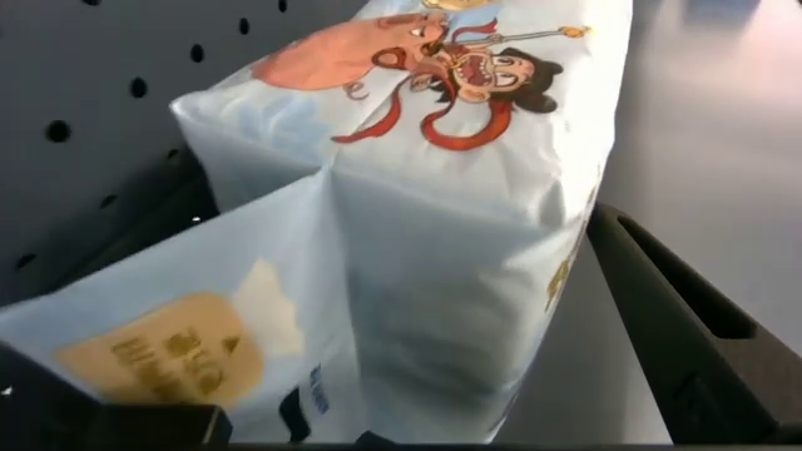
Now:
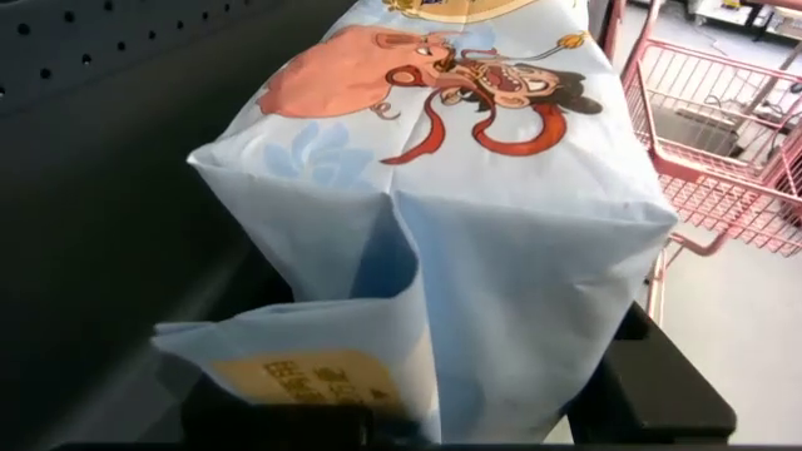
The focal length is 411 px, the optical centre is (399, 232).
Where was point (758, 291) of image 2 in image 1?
out of view
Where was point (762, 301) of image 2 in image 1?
out of view
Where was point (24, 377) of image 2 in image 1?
out of view
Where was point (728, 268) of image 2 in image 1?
out of view
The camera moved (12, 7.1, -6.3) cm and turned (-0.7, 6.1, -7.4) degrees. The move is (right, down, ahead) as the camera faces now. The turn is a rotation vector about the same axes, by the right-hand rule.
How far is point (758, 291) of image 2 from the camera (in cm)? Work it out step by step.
Match in image 1: out of view, so can't triangulate
Depth by eye ~ 133.4 cm
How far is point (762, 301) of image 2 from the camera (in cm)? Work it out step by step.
Match in image 1: out of view, so can't triangulate
Depth by eye ~ 130.5 cm
